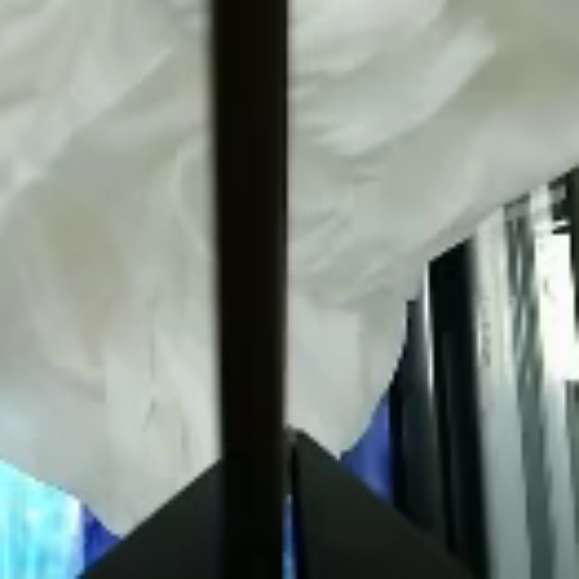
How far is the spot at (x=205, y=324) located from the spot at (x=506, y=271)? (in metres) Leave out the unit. 0.115
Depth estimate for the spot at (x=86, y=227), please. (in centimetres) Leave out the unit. 30.9
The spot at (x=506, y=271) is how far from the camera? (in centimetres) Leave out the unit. 35.6
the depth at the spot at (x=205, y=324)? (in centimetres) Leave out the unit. 29.5
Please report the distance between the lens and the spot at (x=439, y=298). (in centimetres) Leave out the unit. 35.1
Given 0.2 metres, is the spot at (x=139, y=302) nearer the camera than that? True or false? false
